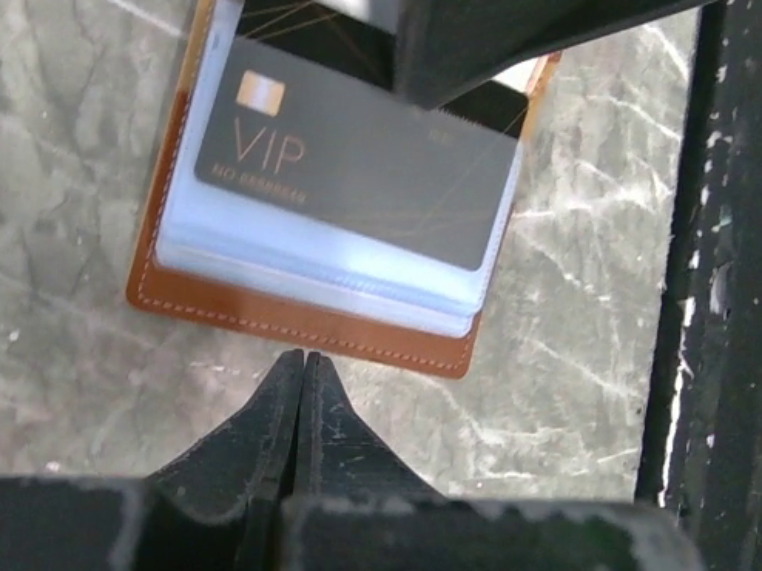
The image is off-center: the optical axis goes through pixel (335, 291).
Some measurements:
pos of the dark credit card relative to cam, x forward, y left, z up, in cm
[18.1, -1.5, 3.3]
